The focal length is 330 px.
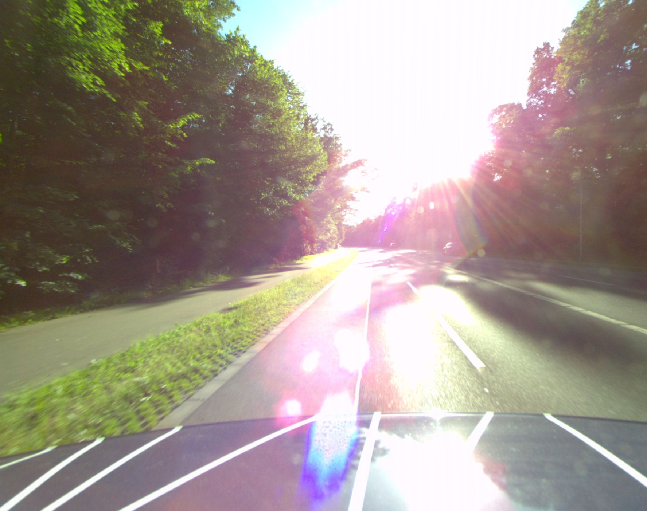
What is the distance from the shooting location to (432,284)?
1248cm

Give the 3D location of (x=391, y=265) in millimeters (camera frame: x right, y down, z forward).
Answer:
(5248, 729, 24178)

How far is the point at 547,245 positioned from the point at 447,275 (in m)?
20.0

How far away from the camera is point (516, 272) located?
14.6m

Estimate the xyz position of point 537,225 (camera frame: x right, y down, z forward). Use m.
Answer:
(21.82, -3.04, 30.52)

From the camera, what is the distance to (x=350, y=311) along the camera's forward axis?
8371 millimetres

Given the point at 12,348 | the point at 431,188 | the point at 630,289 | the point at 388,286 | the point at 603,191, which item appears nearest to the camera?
the point at 12,348

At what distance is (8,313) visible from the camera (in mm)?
9075

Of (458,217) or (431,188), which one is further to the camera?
(431,188)

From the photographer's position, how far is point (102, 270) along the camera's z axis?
12.3 meters

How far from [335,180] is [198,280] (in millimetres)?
39135

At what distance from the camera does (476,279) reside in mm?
12931

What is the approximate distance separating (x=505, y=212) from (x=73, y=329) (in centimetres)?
3270

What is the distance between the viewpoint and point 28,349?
21.5ft

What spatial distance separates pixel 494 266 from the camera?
18524 mm

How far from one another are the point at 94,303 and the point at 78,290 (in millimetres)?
878

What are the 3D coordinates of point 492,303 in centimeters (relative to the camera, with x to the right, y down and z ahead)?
(434, 124, 789)

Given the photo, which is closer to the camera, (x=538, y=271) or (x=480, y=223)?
(x=538, y=271)

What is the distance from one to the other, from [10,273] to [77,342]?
2.25 metres

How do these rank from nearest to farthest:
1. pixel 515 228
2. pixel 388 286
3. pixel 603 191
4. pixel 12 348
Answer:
pixel 12 348 < pixel 388 286 < pixel 603 191 < pixel 515 228

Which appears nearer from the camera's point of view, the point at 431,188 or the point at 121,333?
the point at 121,333

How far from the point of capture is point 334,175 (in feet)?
163

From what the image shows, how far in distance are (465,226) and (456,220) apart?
689 cm
